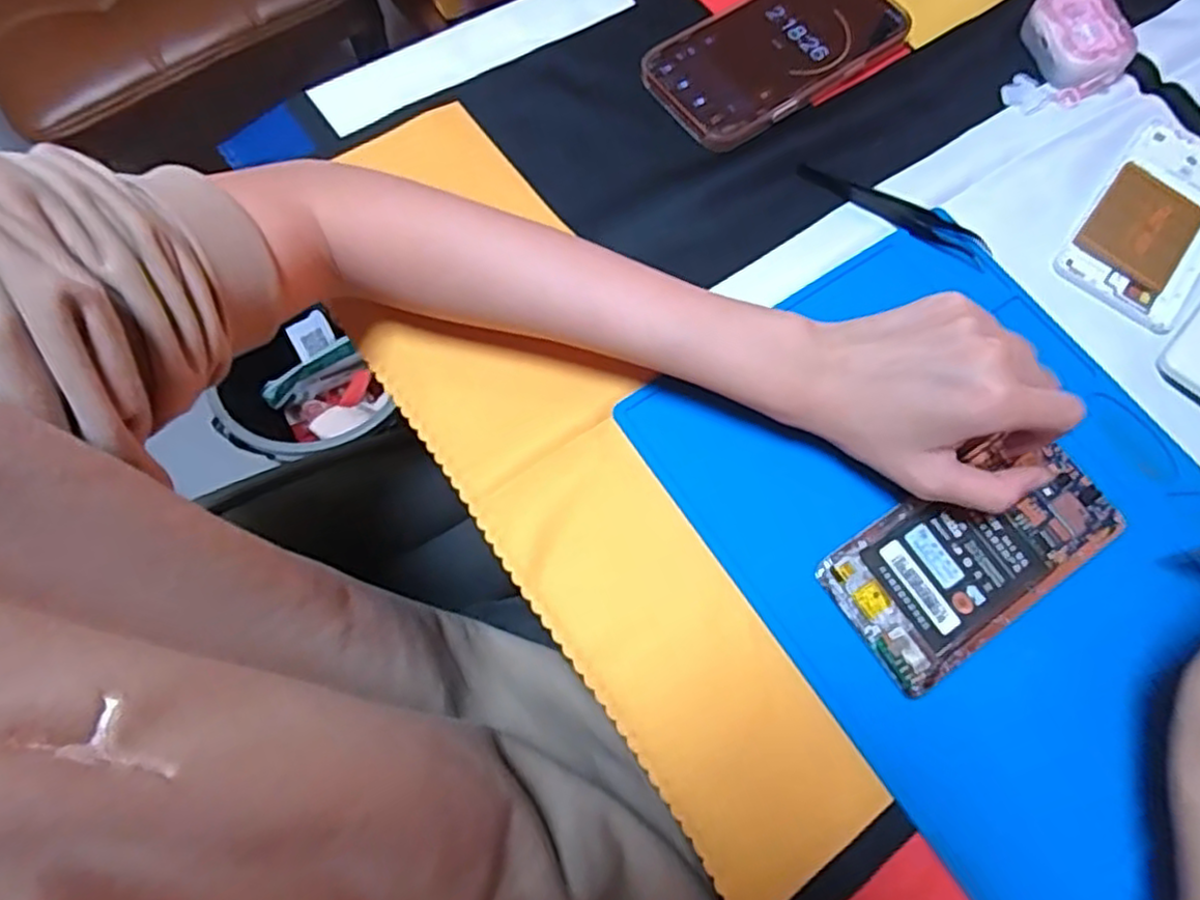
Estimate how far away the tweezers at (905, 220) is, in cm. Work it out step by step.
Edge pixels: (797, 166), (989, 253)
Real span across the line of sight: about 12.0 cm
Apparent span = sqrt((989 - 797)^2 + (253 - 166)^2) = 211 px
Focal length: about 710 px
Depth = focal length * real span / apparent span = 710 * 12.0 / 211 = 40.4 cm
